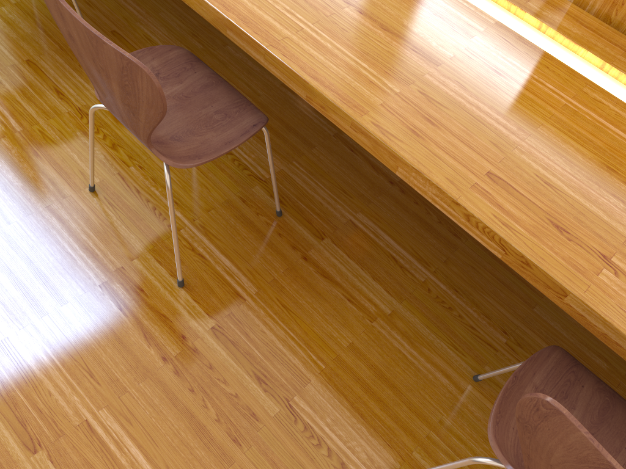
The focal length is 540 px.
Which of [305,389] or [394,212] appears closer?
[305,389]

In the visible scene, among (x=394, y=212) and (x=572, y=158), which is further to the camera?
(x=394, y=212)

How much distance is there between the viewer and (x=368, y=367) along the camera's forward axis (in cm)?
139

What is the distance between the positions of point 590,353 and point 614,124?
0.69m

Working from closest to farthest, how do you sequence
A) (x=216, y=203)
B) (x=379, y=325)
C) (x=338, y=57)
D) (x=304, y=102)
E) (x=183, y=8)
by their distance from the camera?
(x=338, y=57), (x=379, y=325), (x=216, y=203), (x=304, y=102), (x=183, y=8)

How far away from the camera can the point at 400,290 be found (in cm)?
153

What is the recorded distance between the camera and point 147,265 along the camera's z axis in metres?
1.46

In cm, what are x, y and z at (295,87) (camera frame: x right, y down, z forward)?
(-4, -30, 110)

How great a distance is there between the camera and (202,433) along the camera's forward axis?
4.09 ft

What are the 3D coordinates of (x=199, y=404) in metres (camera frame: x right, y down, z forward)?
(-0.27, 0.40, 1.28)

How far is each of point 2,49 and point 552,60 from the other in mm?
1720

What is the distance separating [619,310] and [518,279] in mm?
755

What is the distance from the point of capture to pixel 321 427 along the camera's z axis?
129 cm

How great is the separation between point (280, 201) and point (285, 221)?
8 centimetres

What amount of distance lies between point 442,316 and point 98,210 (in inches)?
39.9

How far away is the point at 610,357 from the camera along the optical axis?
59.5 inches

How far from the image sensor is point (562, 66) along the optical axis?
3.96 ft

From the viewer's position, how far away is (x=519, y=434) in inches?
31.0

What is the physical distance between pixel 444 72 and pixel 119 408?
41.0 inches

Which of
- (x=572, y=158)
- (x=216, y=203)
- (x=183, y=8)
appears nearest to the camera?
(x=572, y=158)

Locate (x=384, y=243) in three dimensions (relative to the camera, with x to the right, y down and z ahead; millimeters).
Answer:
(212, 26, 1616)

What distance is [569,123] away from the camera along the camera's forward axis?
1.10 m

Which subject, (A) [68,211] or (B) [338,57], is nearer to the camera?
(B) [338,57]
